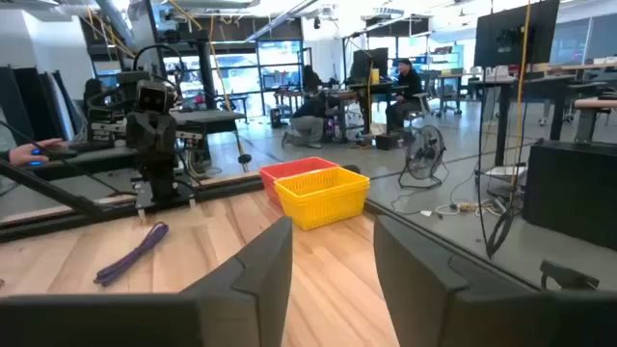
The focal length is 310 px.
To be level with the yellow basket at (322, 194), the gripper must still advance 39.4 cm.
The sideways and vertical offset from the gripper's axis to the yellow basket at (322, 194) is 1.7 cm to the right and 16.2 cm down.
